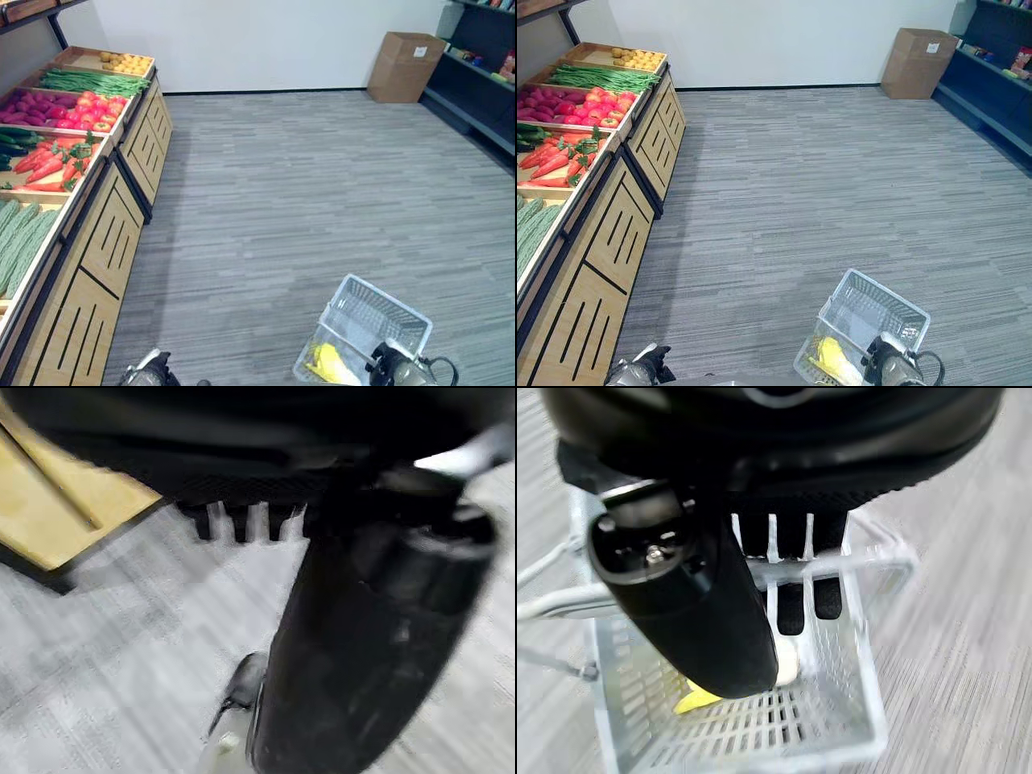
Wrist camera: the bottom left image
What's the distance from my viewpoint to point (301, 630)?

Approx. 6.3 centimetres.

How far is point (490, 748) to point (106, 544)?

Approx. 92.5 centimetres.

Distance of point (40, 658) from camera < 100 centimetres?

Yes.

